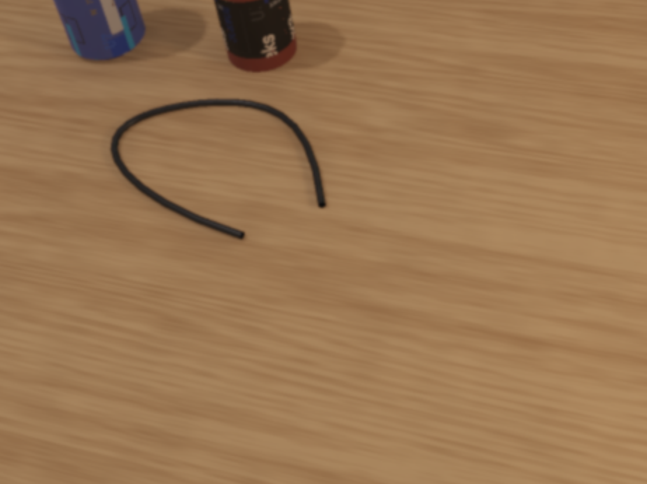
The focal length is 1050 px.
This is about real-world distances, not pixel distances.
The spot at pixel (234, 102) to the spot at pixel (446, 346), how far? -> Best guess: 0.29 m.
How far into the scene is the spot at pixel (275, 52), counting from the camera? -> Depth: 0.88 m.
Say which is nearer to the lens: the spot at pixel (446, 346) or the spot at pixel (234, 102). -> I'd say the spot at pixel (446, 346).
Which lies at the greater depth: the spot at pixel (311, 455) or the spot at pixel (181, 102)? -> The spot at pixel (181, 102) is further.
